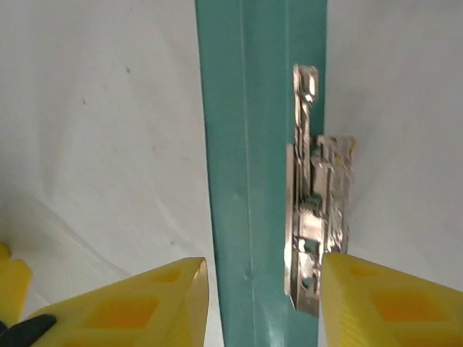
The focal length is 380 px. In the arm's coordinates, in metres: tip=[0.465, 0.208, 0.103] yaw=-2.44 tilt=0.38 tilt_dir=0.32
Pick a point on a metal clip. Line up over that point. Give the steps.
Metal clip: pixel (320, 159)
Spot straight below the gripper: (327, 157)
Offset right in the image ≈ -0.003 m
Offset up in the image ≈ -0.002 m
Image right, in the arm's axes = (cos(yaw), sin(yaw)) = (cos(-2.44), sin(-2.44)) = (-0.764, -0.645)
Image up, in the arm's axes = (-sin(yaw), cos(yaw)) = (0.645, -0.764)
Move = offset right · image right + offset up · image up = -0.003 · (-0.764, -0.645) + (-0.002) · (0.645, -0.764) = (0.001, 0.003) m
New position = tip + move = (0.465, 0.208) + (0.001, 0.003) = (0.466, 0.211) m
Distance to move = √(0.001² + 0.003²) = 0.003 m
Lined up before moving (within 0.02 m)? 0.003 < 0.02, so yes
